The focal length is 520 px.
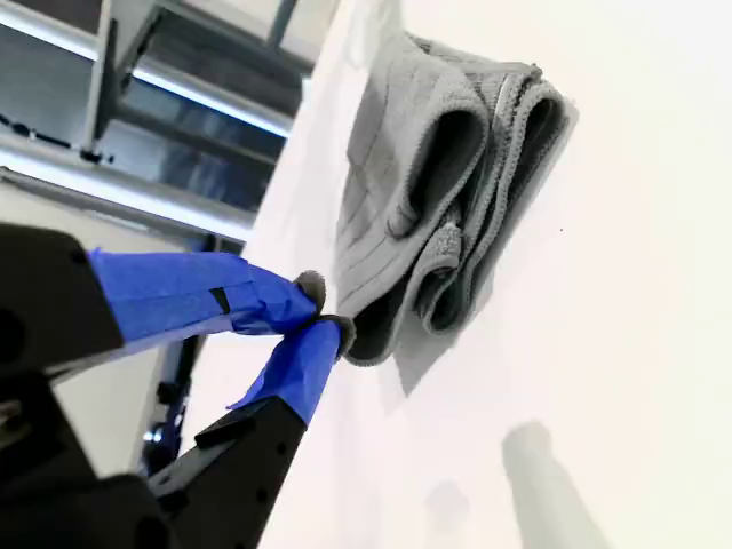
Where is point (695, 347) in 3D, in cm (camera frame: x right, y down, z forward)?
(8.2, 1.9, 13.1)

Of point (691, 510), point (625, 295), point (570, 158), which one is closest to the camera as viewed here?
point (691, 510)

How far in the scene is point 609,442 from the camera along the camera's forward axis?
146 mm

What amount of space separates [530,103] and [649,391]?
4.30 inches

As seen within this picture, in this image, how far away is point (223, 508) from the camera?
0.276 feet

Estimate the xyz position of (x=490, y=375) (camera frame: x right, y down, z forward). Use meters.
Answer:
(0.046, 0.039, 0.198)

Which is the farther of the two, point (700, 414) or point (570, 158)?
point (570, 158)

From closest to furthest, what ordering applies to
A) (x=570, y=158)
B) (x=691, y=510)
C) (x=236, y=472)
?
1. (x=236, y=472)
2. (x=691, y=510)
3. (x=570, y=158)

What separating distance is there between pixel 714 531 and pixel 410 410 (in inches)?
5.45

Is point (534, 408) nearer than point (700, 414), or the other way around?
point (700, 414)

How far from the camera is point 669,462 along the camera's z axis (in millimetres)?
129

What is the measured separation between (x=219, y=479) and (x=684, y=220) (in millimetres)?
136

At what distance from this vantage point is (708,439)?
0.12 m

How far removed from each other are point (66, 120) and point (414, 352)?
2.32 metres

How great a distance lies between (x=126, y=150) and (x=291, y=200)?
5.923 feet

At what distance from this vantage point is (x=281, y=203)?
0.65m

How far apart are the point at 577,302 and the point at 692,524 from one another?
0.07 meters

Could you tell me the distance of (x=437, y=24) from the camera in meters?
0.35

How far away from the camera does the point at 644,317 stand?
0.482ft

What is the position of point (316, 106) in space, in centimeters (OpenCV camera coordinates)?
(-6.5, -20.1, 62.3)

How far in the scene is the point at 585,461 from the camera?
151mm

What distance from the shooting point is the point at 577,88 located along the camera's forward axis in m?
0.20
